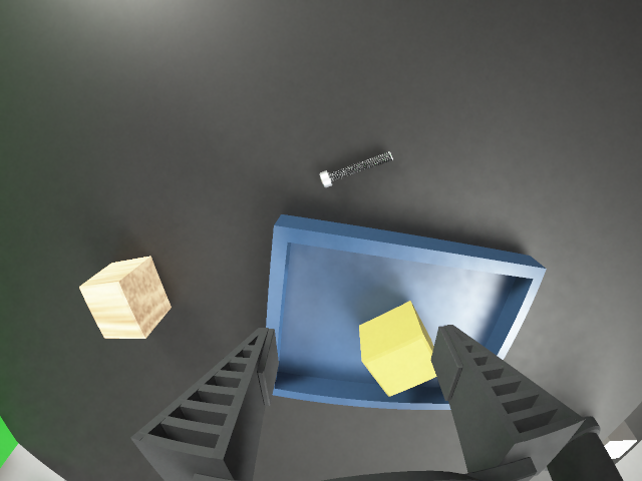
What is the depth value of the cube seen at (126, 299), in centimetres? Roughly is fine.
14 cm

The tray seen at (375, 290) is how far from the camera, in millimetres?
165 mm

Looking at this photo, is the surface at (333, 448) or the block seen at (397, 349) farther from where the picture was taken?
The surface at (333, 448)

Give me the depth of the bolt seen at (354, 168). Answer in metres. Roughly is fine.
0.14 m

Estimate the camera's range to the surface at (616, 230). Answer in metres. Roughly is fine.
0.14 m

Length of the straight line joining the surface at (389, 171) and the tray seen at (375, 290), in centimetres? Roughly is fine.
6 cm

